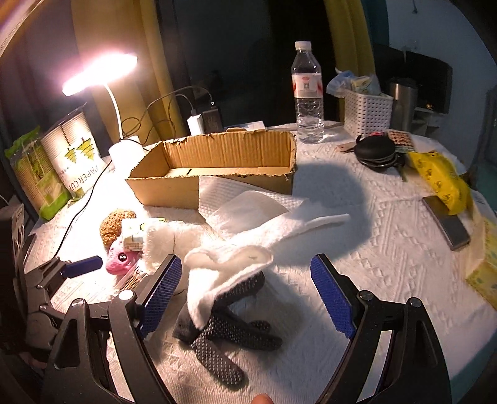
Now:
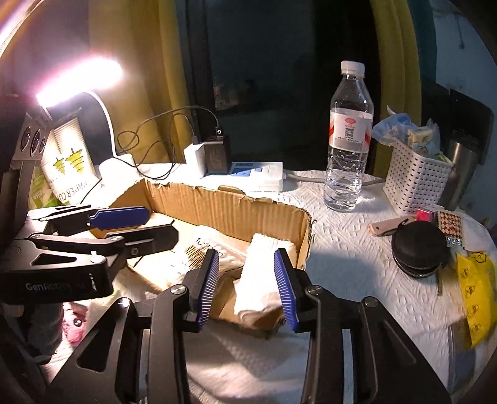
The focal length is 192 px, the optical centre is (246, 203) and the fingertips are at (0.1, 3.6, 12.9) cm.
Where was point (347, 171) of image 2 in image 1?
[311, 113]
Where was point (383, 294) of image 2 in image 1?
[357, 180]
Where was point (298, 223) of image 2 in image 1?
[284, 140]
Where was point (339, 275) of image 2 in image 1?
[321, 173]
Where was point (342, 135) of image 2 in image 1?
[302, 88]
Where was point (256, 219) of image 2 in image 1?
[256, 146]
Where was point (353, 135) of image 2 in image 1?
[309, 87]
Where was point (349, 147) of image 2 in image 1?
[308, 95]
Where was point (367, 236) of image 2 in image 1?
[336, 153]
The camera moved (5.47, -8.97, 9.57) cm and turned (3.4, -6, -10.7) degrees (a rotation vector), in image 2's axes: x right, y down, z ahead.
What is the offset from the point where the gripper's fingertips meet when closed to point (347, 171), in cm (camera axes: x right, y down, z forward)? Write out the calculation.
Same point in image 1: (311, 113)
Lens distortion: too large to triangulate
Estimated depth ≈ 24.1 cm
Right of the camera ≈ 14.3 cm
Down from the camera ≈ -4.5 cm
Offset = (right, down, depth) − fingertips = (14.3, -4.5, 24.1) − (0.1, 3.6, 12.9) = (14.2, -8.1, 11.2) cm
If I closed now, would that point be between the fingertips? no
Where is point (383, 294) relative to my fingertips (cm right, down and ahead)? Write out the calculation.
Same point in image 1: (357, 180)
Lens distortion: too large to triangulate
Estimated depth ≈ 16.0 cm
Right of the camera ≈ 15.9 cm
Down from the camera ≈ 10.5 cm
Offset = (right, down, depth) − fingertips = (15.9, 10.5, 16.0) − (0.1, 3.6, 12.9) = (15.8, 6.9, 3.1) cm
If I closed now, would that point be between the fingertips? no
